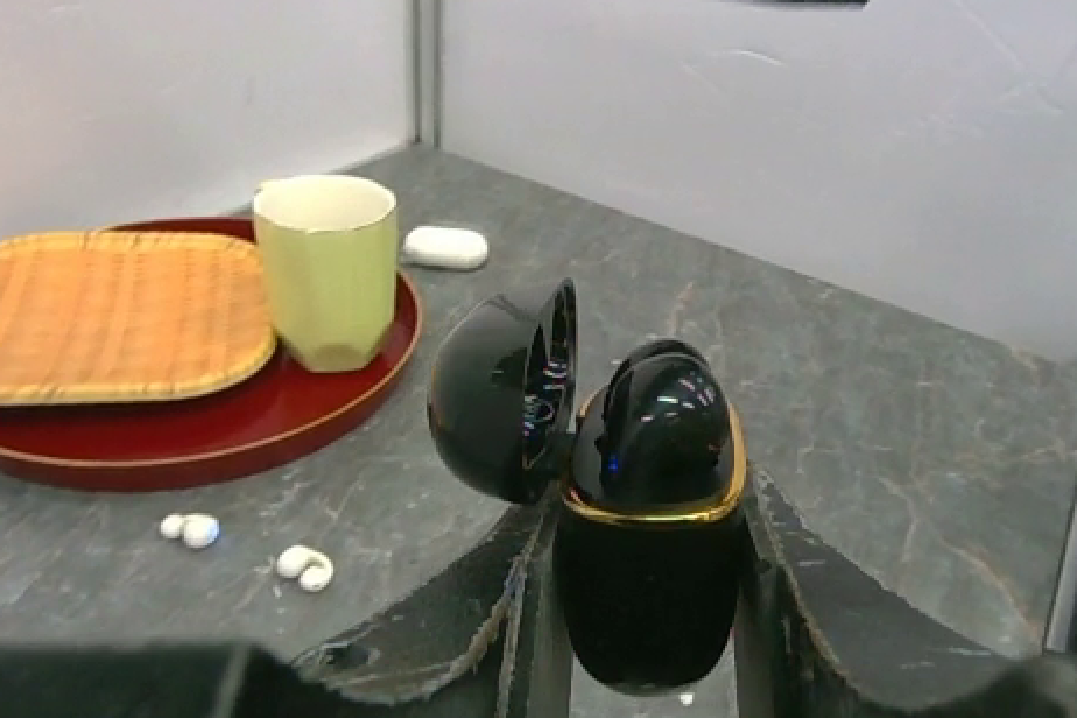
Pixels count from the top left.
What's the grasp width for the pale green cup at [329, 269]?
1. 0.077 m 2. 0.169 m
1
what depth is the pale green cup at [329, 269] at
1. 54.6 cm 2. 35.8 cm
1
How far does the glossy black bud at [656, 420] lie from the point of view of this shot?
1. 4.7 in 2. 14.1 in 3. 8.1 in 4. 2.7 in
1
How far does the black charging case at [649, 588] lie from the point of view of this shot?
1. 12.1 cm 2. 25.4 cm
1
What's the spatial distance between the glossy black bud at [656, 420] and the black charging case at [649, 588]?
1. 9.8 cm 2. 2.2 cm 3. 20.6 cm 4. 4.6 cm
2
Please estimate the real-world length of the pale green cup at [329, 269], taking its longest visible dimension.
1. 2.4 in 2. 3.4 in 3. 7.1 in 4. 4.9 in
4
